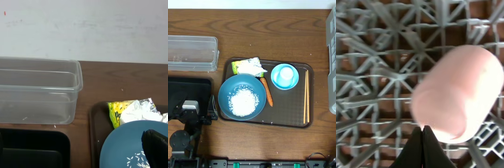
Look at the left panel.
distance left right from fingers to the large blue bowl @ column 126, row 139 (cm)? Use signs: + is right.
9.6

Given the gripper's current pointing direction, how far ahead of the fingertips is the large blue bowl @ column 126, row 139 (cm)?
12.3

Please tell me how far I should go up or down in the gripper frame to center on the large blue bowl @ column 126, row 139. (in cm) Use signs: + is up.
-13.0

